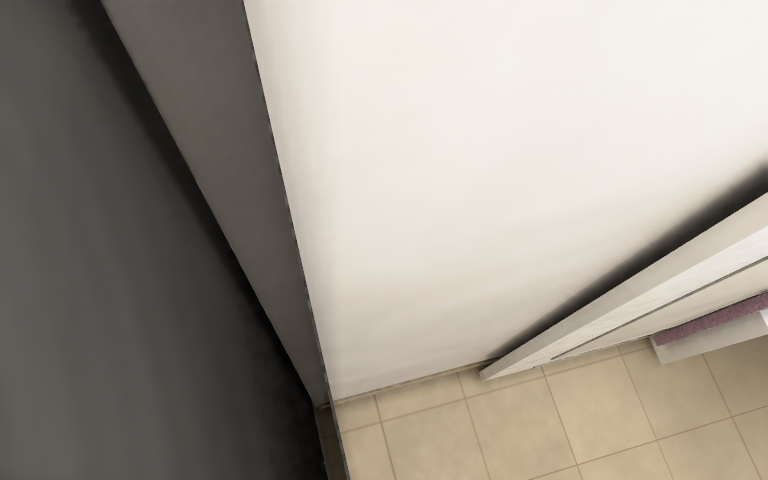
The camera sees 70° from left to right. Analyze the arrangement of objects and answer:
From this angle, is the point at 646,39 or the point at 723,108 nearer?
the point at 646,39

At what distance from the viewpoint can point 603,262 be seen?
87.3cm

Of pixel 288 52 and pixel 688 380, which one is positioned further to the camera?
pixel 688 380

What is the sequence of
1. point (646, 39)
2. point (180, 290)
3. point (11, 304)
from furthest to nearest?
point (646, 39)
point (180, 290)
point (11, 304)

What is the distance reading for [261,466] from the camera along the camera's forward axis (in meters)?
0.409

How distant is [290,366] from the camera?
3.525ft

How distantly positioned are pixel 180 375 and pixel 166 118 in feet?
0.410

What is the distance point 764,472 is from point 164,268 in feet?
7.427

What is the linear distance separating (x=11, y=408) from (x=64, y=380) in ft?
0.080

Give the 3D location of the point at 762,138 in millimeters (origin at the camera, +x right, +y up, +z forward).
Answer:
(367, 98, 528)

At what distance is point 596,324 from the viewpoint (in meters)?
1.122

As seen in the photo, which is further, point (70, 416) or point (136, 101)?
point (136, 101)

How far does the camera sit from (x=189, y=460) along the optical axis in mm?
221

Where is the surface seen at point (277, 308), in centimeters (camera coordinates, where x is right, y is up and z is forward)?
(-12.2, -7.9, 62.6)

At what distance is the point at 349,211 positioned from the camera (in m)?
0.430

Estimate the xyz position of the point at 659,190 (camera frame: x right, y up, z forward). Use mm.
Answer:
(301, 54, 596)

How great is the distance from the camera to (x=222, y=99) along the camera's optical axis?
10.53 inches

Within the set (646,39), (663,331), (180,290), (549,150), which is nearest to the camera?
(180,290)

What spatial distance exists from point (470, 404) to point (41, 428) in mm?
1867

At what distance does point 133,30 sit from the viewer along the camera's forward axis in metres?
0.216

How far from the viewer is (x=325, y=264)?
1.741 ft

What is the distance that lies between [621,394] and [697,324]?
41.1 cm

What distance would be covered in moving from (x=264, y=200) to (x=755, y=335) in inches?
62.02
